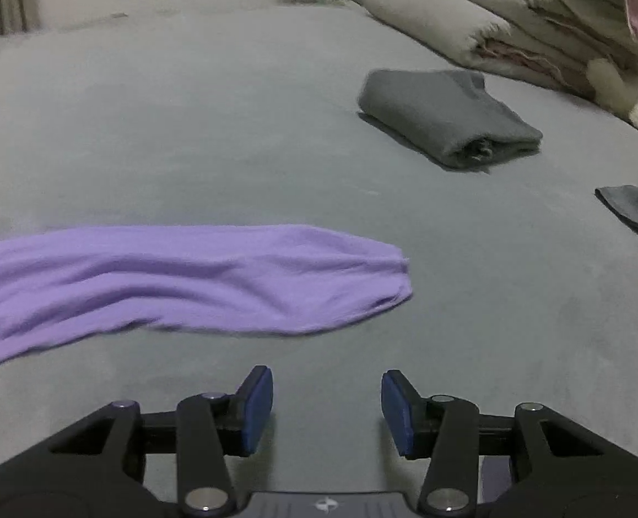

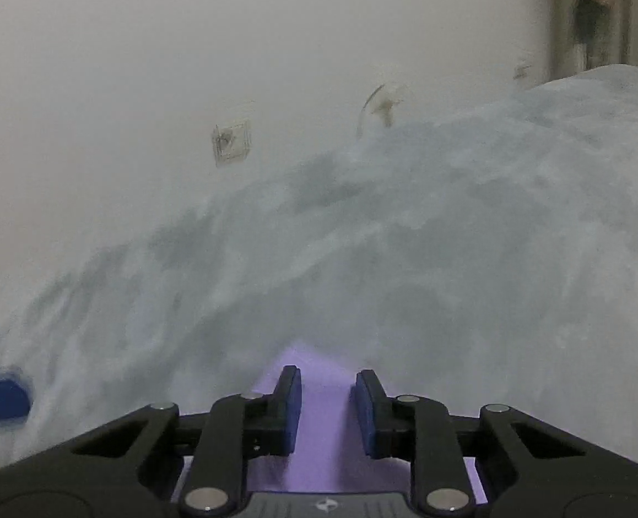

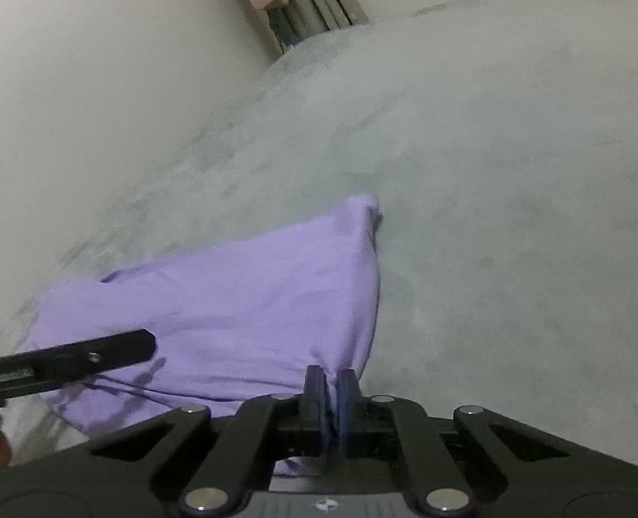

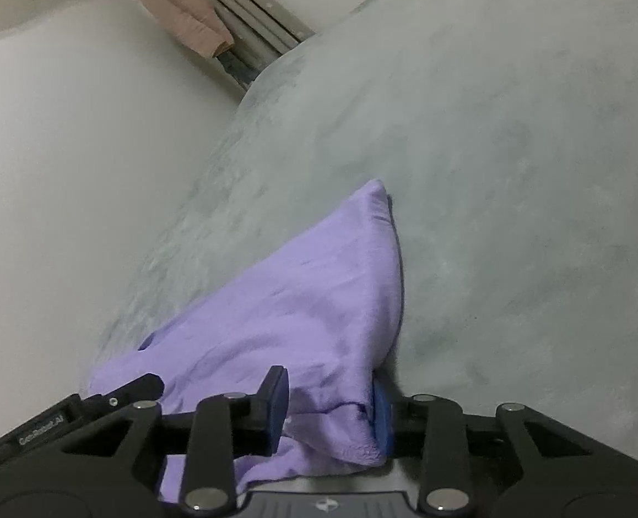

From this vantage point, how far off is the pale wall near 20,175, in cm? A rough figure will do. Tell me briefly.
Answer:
About 115 cm.
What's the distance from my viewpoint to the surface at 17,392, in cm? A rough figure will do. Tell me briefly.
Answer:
Somewhere near 89 cm.
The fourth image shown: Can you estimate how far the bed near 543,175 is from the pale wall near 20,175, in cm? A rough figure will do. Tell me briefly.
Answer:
Just about 154 cm.
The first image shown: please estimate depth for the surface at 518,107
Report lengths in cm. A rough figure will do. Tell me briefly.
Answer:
Around 57 cm.
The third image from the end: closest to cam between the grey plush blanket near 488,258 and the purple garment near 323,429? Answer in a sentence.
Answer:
The purple garment is closest.
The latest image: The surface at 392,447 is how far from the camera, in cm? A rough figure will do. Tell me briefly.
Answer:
Close to 9 cm.
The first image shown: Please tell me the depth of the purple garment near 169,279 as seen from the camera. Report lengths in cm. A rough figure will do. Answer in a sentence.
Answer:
It's roughly 22 cm from the lens.
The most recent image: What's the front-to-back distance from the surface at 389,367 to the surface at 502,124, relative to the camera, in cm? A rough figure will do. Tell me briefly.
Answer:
About 5 cm further away.
